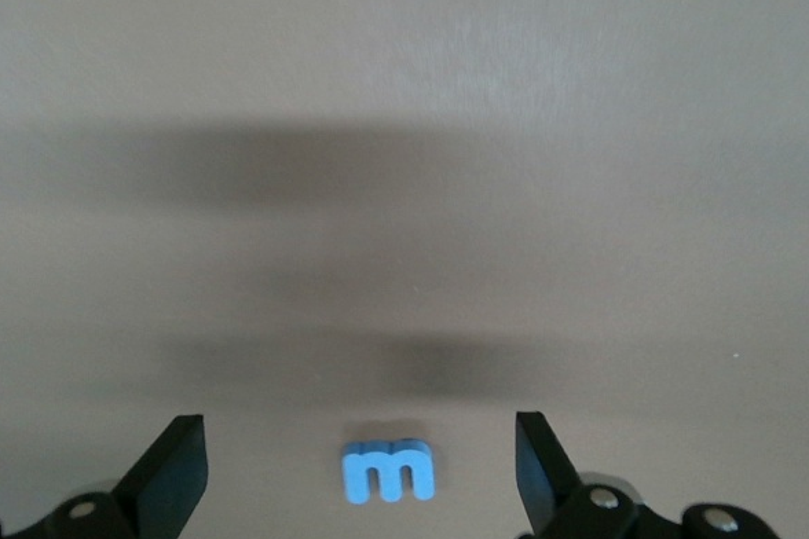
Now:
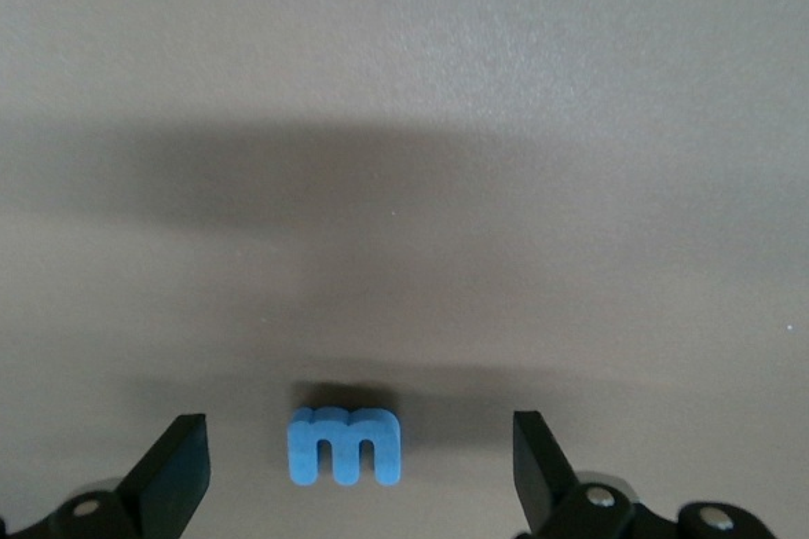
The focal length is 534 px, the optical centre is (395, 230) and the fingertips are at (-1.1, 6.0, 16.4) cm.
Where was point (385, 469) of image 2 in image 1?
[422, 487]
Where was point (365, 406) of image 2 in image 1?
[402, 438]
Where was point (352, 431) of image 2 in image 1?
[394, 459]
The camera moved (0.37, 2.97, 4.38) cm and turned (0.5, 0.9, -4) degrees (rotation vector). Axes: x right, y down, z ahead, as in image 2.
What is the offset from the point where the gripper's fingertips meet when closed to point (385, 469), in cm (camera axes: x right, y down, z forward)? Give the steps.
In image 1: (422, 487)
Lens distortion: small
Without the rotation = (422, 487) rotated by (-0.5, -0.9, 4) degrees = (395, 494)
Parallax in y = 494 − 469 = 25 px
Pixels from centre = 494 − 230 = 264 px
Depth = (focal length × move down − pixels from centre × move ahead) / parallax = (534 × 2.97 − 264 × 4.38) / 25 = (1585.98 − 1156.32) / 25 = 429.66 / 25 = 17.2 cm
Right of the camera = (x − centre x) × depth / focal length = (385 − 395) × 17.2 / 534 = -0.3 cm
Down from the camera = (y − centre y) × depth / focal length = (469 − 230) × 17.2 / 534 = 7.7 cm
From the fingertips = (right, down, depth) − fingertips = (-0.3, 7.7, 17.2) − (-1.1, 6.0, 16.4) = (0.8, 1.7, 0.8) cm
If I closed now, would that point be between the fingertips? no
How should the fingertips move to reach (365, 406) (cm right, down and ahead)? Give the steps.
In image 1: (402, 438)
Lens distortion: small
Without the rotation = (402, 438) rotated by (-0.5, -0.9, 4) degrees = (379, 443)
Parallax in y = 443 − 406 = 37 px
Pixels from centre = 443 − 230 = 213 px
Depth = (focal length × move down − pixels from centre × move ahead) / parallax = (534 × 2.97 − 213 × 4.38) / 37 = (1585.98 − 932.94) / 37 = 653.04 / 37 = 17.6 cm
Right of the camera = (x − centre x) × depth / focal length = (365 − 395) × 17.6 / 534 = -1.0 cm
Down from the camera = (y − centre y) × depth / focal length = (406 − 230) × 17.6 / 534 = 5.8 cm
From the fingertips = (right, down, depth) − fingertips = (-1.0, 5.8, 17.6) − (-1.1, 6.0, 16.4) = (0.1, -0.2, 1.2) cm
If I closed now, would that point be between the fingertips? maybe
